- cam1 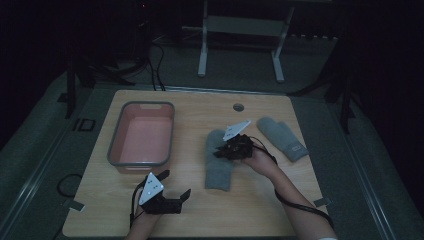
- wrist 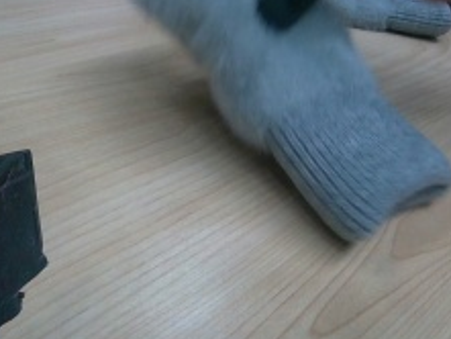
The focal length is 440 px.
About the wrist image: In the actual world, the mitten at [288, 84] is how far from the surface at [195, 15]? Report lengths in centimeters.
5.8 cm

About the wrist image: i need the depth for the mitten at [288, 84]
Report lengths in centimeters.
21.0 cm

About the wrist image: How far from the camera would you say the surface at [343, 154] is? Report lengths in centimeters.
19.8 cm

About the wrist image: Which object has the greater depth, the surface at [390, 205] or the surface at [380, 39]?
the surface at [380, 39]

